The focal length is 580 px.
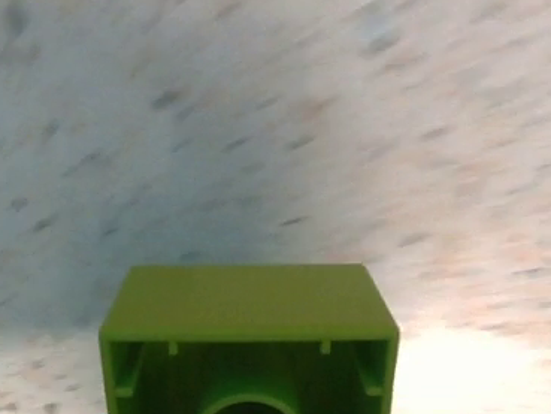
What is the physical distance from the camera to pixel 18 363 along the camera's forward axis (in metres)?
0.115

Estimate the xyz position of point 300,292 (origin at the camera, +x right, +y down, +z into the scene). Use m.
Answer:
(0.003, 0.011, 0.075)

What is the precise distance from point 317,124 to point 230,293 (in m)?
0.047

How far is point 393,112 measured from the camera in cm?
11.2

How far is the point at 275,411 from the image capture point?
0.076 m

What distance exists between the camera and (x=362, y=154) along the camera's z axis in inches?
4.44

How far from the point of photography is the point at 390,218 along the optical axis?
116mm

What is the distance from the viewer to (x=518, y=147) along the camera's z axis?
115 mm

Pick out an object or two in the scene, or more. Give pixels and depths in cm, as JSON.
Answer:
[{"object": "green brick", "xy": [247, 389], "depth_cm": 6.7}]

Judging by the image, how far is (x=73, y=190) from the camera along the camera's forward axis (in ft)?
0.359

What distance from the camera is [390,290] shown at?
11.9cm

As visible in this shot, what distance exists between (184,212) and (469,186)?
0.056 metres

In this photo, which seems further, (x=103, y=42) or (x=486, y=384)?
(x=486, y=384)

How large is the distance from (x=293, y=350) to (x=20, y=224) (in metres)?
0.064

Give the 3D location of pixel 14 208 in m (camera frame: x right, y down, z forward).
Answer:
(-0.050, 0.000, 0.109)

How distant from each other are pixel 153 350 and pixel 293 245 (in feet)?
0.153
